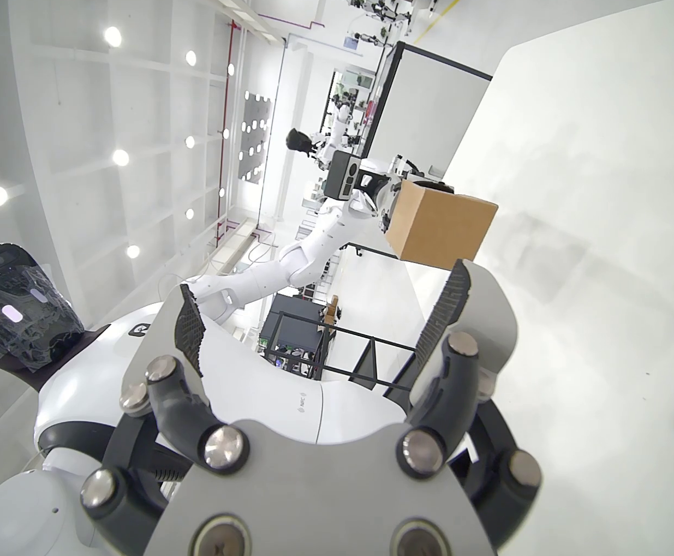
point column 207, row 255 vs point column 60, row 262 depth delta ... 2.7 meters
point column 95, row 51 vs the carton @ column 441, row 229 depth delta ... 2.7 meters
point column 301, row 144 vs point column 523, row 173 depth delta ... 1.9 meters
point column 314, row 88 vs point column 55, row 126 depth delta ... 2.8 meters
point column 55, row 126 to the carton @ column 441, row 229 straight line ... 4.8 meters
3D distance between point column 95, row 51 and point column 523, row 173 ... 5.2 meters
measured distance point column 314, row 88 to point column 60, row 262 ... 5.7 meters
